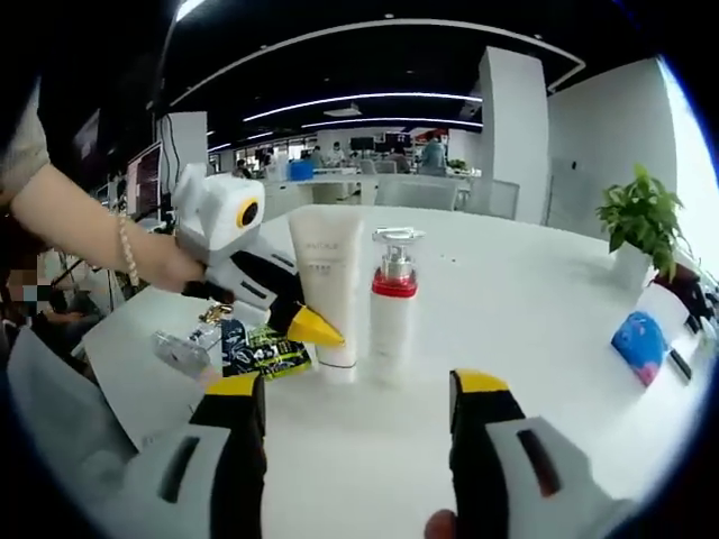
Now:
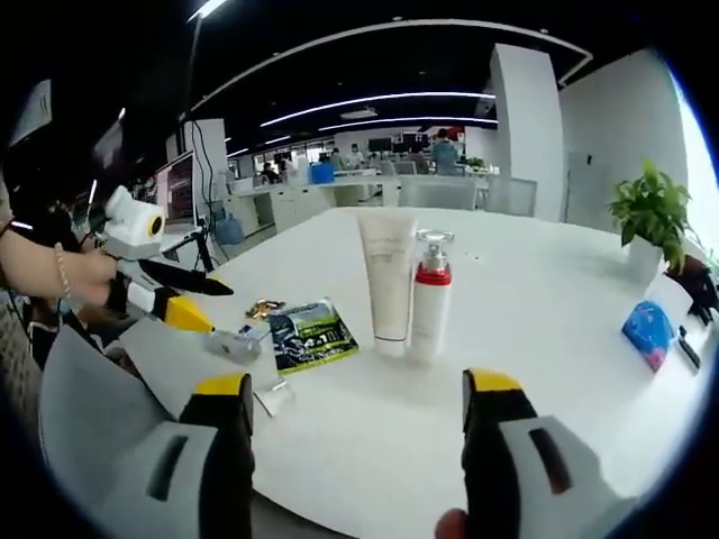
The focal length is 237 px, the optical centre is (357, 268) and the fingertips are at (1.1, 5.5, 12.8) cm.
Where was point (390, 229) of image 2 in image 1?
[328, 232]
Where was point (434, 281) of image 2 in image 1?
[394, 292]
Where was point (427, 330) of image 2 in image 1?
[387, 349]
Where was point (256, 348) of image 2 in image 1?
[203, 358]
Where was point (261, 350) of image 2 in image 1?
[208, 361]
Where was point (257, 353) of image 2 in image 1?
[204, 363]
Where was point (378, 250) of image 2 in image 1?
[314, 258]
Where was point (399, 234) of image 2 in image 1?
[338, 238]
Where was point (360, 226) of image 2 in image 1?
[291, 228]
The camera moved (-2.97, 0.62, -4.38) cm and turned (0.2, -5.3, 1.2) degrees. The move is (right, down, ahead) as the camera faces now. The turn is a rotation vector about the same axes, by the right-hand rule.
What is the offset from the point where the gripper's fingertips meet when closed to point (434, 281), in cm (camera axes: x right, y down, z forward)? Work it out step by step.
Match in image 1: (394, 292)
Lens distortion: too large to triangulate
Depth ≈ 22.8 cm
Right of the camera ≈ 7.7 cm
Down from the camera ≈ 1.2 cm
From the fingertips = (right, down, depth) − fingertips = (7.7, 1.2, 22.8) − (1.1, 5.5, 12.8) = (6.6, -4.3, 10.0) cm
Between the fingers? no
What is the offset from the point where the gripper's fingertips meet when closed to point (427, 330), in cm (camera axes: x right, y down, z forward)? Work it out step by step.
Match in image 1: (387, 349)
Lens distortion: small
With the camera's turn undone = (387, 349) rotated by (-0.2, 5.3, -1.2) degrees = (411, 350)
Shift in y = 350 − 330 = 20 px
Pixels from centre = 350 − 268 = 82 px
Depth = (focal length × move down − pixels from centre × move ahead) / shift = (237 × 0.62 − 82 × (-4.38)) / 20 = (146.94 − (-359.16)) / 20 = 506.1 / 20 = 25.3 cm
Right of the camera ≈ 7.9 cm
Down from the camera ≈ 7.0 cm
From the fingertips = (right, down, depth) − fingertips = (7.9, 7.0, 25.3) − (1.1, 5.5, 12.8) = (6.8, 1.5, 12.5) cm
Between the fingers? no
